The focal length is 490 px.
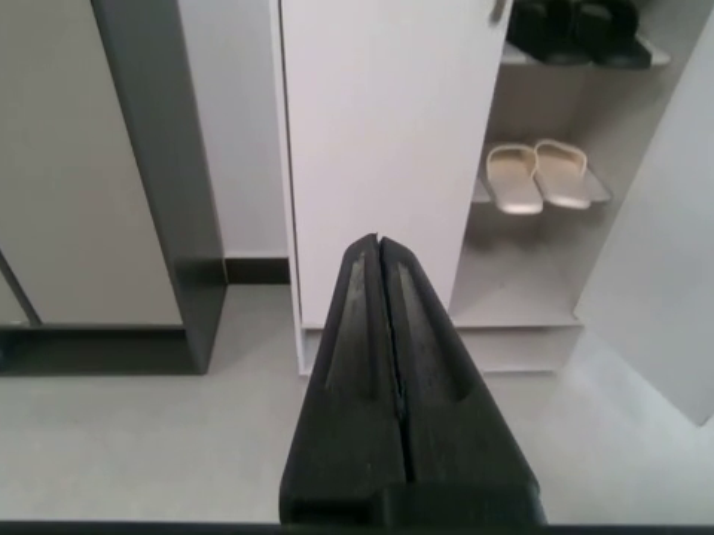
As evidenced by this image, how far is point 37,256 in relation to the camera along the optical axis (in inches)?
27.68

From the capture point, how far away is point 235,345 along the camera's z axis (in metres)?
0.950

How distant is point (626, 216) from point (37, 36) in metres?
0.767

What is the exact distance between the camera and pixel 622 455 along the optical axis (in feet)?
2.716

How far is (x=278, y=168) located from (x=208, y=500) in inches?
22.87

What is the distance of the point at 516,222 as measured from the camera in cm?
100.1

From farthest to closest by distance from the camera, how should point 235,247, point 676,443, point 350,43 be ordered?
point 235,247
point 676,443
point 350,43

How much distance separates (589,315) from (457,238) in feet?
0.899

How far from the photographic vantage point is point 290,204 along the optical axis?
670mm

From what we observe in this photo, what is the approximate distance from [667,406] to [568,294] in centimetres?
27.0

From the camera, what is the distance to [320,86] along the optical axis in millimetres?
575

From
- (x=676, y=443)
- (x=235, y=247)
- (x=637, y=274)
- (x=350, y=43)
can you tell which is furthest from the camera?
(x=235, y=247)

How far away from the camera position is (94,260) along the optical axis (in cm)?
71.0

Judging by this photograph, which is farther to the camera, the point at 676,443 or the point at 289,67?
the point at 676,443

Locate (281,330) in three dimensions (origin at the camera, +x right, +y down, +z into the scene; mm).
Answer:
(-153, 126, 976)

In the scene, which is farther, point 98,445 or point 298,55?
point 98,445

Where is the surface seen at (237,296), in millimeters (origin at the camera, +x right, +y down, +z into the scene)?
(-261, 63, 1051)

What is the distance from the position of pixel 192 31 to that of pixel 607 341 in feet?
2.679

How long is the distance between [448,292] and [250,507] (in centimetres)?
44.9

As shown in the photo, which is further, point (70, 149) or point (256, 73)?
point (256, 73)

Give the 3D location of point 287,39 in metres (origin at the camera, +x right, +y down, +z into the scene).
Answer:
(-0.078, -0.251, 0.541)

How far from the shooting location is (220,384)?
890mm

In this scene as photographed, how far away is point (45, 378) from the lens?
2.880ft
